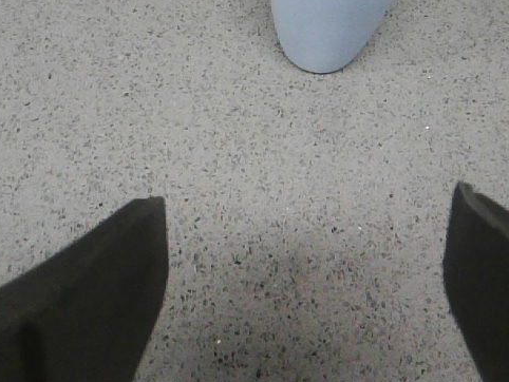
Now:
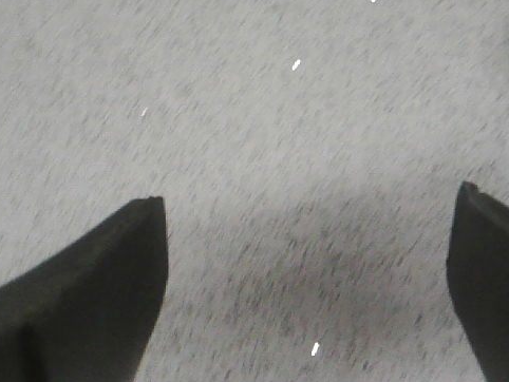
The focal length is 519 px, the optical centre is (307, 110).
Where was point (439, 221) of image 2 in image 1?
[427, 117]
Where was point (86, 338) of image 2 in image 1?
on the gripper
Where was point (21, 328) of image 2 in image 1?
on the gripper
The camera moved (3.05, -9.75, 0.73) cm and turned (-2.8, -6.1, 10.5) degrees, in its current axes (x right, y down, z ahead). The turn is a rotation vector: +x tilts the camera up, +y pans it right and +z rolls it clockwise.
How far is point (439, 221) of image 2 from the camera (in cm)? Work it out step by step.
Same point in image 1: (427, 117)
Lens distortion: small
With the camera's turn undone = (427, 117) rotated by (2.8, 6.1, -10.5) degrees = (484, 64)
Disparity in y = 64 - 221 = -157 px
Pixels from centre = 64 - 110 = -46 px
Depth = (focal length · move down - pixels from centre · move ahead) / disparity = (519 · (-9.75) - (-46) · 0.73) / (-157) = (-5060.25 - (-33.58)) / (-157) = -5026.67 / (-157) = 32.0 cm
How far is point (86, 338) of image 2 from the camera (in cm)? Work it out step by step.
Same point in image 1: it moves with the camera, so can't triangulate
Depth by eye ≈ 7.8 cm
